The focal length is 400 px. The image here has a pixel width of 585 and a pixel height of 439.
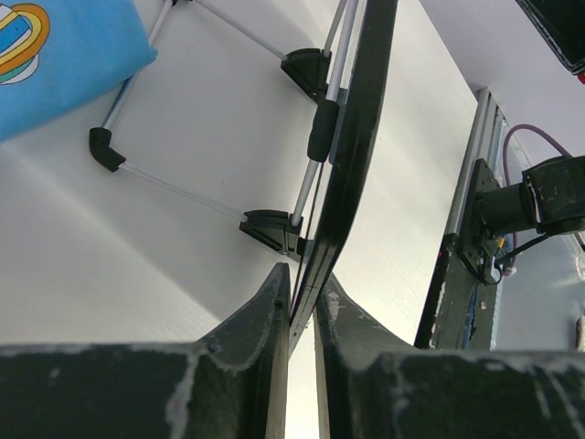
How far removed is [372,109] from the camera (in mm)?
73

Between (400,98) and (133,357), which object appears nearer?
(133,357)

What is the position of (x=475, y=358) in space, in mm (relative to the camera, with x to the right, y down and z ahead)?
(16, 12, 33)

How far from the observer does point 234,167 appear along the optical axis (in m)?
0.282

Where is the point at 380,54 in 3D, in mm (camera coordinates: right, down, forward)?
(17, -31, 74)

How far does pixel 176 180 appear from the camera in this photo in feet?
0.820

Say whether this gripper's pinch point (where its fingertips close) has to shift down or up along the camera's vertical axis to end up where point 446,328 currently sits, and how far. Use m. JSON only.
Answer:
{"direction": "down", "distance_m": 0.098}

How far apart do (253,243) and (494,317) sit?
373 millimetres

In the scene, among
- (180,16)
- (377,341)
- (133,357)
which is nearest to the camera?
(133,357)

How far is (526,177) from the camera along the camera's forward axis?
47.6cm

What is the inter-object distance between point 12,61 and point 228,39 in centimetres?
16.2

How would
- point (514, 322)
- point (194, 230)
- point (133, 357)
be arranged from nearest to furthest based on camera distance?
point (133, 357)
point (194, 230)
point (514, 322)

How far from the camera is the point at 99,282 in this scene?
0.207 m

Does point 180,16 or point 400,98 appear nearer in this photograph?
point 180,16

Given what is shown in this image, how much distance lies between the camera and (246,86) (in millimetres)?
309

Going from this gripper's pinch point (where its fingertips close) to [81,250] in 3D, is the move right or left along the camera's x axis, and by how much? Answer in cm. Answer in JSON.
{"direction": "left", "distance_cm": 11.1}

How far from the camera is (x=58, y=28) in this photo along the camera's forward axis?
0.649ft

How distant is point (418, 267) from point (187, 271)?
26.0 centimetres

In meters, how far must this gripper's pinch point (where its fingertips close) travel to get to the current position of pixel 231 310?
0.119

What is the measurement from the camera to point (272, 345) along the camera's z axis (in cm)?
7.9

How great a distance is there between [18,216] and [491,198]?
1.659 feet

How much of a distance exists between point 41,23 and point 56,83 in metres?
0.028

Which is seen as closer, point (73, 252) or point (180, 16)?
point (73, 252)

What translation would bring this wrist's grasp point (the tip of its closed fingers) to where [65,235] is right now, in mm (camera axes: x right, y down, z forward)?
(-118, -11, 52)

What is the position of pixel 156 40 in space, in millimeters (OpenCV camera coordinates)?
(-90, -119, 266)

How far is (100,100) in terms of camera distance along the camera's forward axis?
0.755 ft

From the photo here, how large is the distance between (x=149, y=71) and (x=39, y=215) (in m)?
0.115
